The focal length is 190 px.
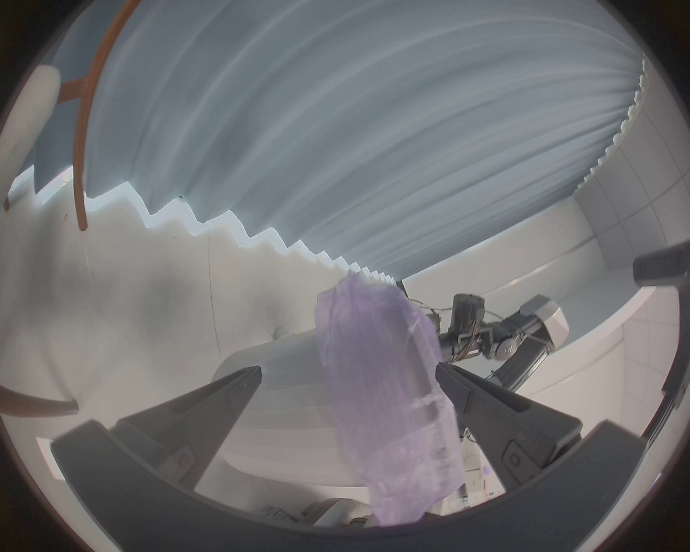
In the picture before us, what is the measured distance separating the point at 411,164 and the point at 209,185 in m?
0.663

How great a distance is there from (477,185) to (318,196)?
82.4 centimetres

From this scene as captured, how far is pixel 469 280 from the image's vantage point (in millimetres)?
2038

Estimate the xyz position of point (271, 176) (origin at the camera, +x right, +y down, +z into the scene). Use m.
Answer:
(-0.237, -0.325, 0.533)

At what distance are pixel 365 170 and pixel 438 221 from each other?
27.99 inches

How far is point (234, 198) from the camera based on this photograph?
537 millimetres

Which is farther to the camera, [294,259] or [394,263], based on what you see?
[394,263]

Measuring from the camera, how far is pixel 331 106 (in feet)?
1.210

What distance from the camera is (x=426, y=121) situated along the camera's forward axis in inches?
18.99

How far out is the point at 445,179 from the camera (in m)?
0.716

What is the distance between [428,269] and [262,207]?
216.6cm

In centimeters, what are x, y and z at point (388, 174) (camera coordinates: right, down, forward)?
(16.1, -37.5, 62.3)

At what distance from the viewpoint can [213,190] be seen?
429 millimetres

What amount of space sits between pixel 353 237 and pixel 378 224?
0.508 feet

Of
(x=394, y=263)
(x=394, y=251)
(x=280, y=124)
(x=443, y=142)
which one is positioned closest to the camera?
(x=280, y=124)

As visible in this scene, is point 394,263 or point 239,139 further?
point 394,263

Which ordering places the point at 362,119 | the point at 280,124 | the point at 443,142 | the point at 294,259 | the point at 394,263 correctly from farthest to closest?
1. the point at 394,263
2. the point at 294,259
3. the point at 443,142
4. the point at 362,119
5. the point at 280,124

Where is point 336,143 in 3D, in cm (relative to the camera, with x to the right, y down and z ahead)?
(-2.2, -37.9, 45.9)

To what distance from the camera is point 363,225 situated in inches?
36.33

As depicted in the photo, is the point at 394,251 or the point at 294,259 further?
the point at 394,251

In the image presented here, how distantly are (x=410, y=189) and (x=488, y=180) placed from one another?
490 mm

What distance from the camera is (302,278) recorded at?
906mm

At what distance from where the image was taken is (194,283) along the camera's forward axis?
1.502 ft
